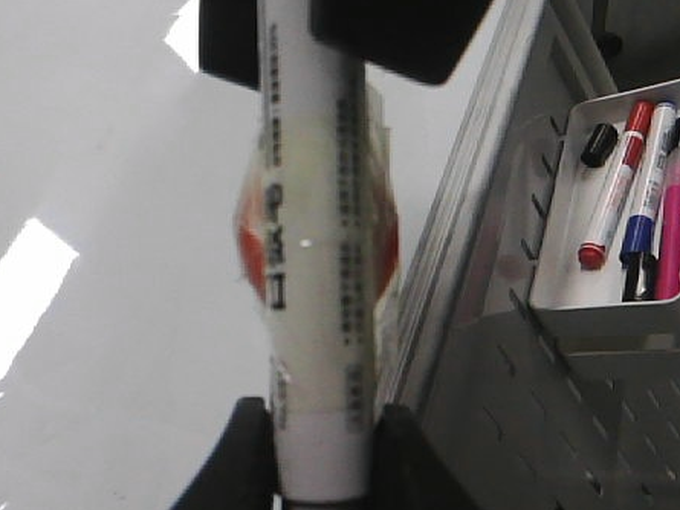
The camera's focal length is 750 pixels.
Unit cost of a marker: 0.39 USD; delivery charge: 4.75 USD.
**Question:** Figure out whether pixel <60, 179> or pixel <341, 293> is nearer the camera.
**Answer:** pixel <341, 293>

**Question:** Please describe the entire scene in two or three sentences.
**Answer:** A white cylindrical object with dark printing is held between dark gripper parts close to the camera and appears out of focus. Behind it is a glossy white surface with bright reflections, bordered by a metallic frame. To the right, a white tray containing several coloured markers is positioned against a grey panel with slots.

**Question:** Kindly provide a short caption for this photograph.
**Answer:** A gripper holds a white marker-like object near a tray of coloured markers.

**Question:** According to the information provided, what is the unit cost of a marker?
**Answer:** The unit cost of a marker is 0.39 USD.

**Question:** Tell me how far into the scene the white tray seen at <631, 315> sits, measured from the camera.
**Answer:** about 43.5 cm

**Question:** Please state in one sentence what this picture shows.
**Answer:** The picture shows a blurred white marker-like object held upright by dark gripper parts in front of a glossy white surface, with a tray of markers at the right.

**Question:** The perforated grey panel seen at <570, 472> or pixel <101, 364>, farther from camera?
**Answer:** the perforated grey panel seen at <570, 472>

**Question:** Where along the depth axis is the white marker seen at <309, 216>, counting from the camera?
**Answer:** about 10.8 cm

